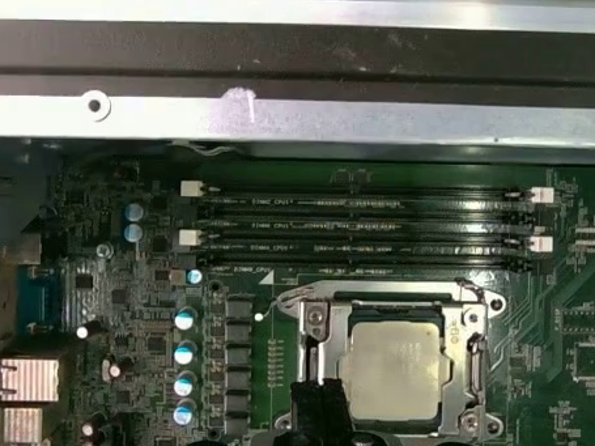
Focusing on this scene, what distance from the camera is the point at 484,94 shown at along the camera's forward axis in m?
0.08

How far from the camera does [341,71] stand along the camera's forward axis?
8.0 cm

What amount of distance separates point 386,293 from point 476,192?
0.06 meters

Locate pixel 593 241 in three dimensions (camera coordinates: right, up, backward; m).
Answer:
(0.134, -0.008, -0.236)

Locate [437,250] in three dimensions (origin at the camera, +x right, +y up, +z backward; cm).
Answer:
(6.2, -1.2, -23.2)

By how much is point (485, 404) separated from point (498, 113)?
0.19 m

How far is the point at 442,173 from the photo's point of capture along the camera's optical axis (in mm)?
231

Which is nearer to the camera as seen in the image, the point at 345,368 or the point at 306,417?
the point at 306,417

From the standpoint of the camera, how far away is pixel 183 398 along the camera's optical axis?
232 mm

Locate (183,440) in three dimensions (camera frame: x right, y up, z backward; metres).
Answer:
(-0.051, -0.096, -0.233)

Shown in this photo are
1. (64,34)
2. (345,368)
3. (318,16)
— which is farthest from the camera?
(318,16)

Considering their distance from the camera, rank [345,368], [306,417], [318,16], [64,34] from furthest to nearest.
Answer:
[318,16]
[345,368]
[306,417]
[64,34]

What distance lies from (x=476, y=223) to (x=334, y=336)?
8.0 cm

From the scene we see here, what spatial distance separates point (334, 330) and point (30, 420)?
0.415 ft

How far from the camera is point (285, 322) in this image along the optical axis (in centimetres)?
23.3

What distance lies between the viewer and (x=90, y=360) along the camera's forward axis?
9.07 inches

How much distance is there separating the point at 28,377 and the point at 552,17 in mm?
287

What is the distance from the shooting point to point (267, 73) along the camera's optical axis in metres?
0.08

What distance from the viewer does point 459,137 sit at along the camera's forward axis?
0.272ft

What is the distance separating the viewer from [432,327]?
0.745ft

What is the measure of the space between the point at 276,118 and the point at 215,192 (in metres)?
0.15

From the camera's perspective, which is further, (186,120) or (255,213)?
(255,213)

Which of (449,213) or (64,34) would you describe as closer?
(64,34)
